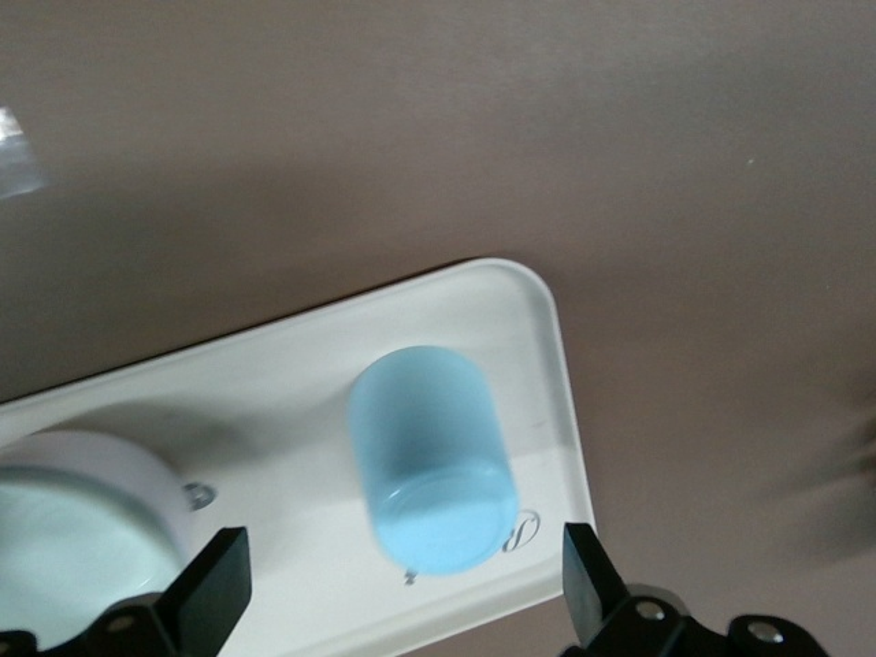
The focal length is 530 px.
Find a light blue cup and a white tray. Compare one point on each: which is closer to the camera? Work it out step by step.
Light blue cup: at (424, 423), depth ≈ 21.2 cm
White tray: at (241, 409), depth ≈ 25.9 cm
Comparison: 21.2 < 25.9
Closer: light blue cup
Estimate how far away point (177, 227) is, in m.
0.226
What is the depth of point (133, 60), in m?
0.202
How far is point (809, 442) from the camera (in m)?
0.339
